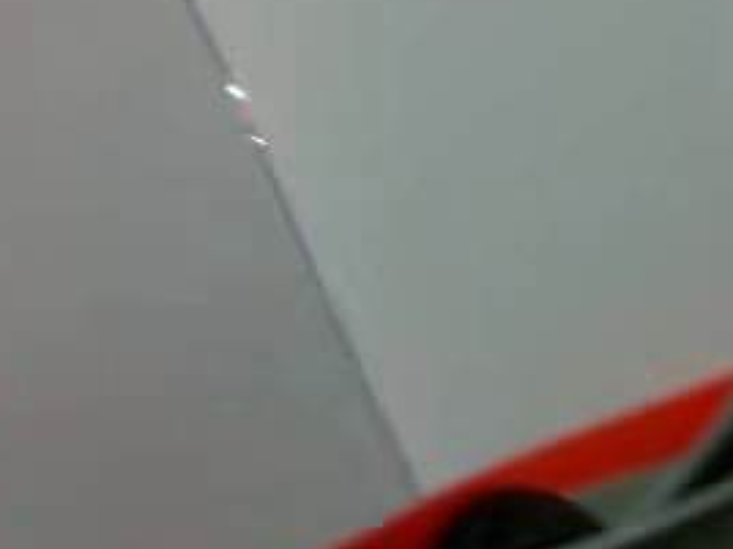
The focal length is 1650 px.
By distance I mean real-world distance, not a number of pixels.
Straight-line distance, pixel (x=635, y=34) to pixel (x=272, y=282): 30 cm.
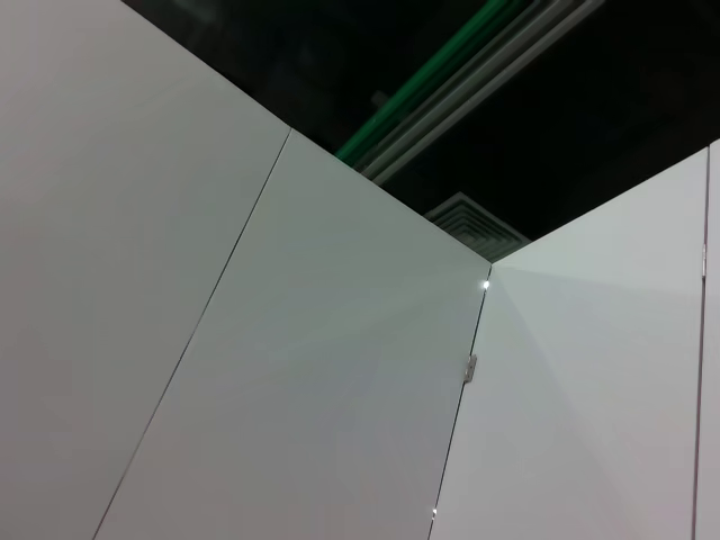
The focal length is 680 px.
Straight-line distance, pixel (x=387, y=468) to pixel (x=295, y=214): 36 cm.
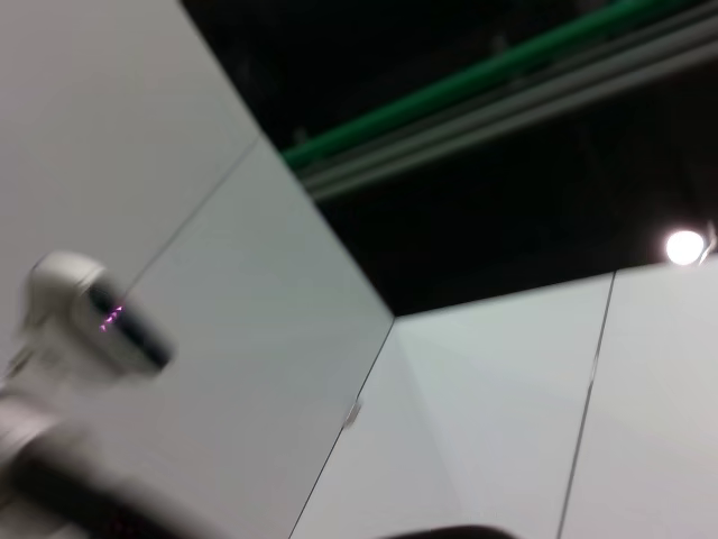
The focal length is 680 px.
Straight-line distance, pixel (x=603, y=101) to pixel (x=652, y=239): 64 cm.
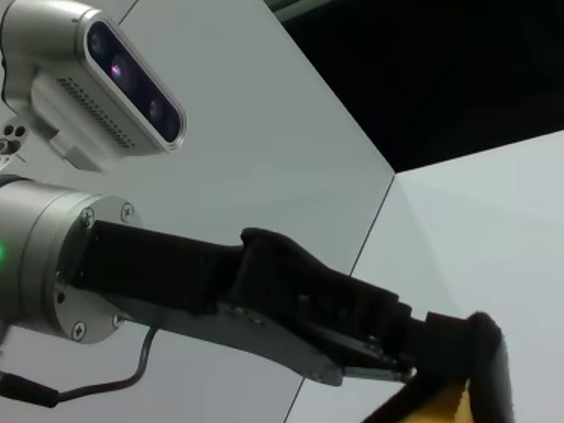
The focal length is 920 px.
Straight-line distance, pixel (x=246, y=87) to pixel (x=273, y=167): 9 cm.
